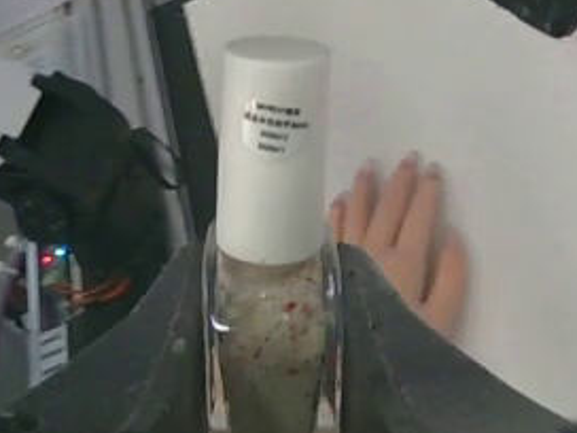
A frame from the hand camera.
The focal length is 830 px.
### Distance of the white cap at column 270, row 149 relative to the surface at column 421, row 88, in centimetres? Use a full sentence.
The distance separating the surface at column 421, row 88 and the white cap at column 270, row 149 is roughly 49.6 cm.

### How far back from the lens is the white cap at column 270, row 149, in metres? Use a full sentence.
In camera coordinates, the white cap at column 270, row 149 has a depth of 0.115 m.

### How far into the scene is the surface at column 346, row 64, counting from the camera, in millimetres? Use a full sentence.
The surface at column 346, row 64 has a depth from the camera of 630 mm.

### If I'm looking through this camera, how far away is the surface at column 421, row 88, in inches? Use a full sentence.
Seen from the camera, the surface at column 421, row 88 lies at a depth of 23.4 in.

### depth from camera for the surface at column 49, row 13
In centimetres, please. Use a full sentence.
The distance between the lens and the surface at column 49, row 13 is 80.1 cm.

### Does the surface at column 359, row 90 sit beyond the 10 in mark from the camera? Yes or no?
yes

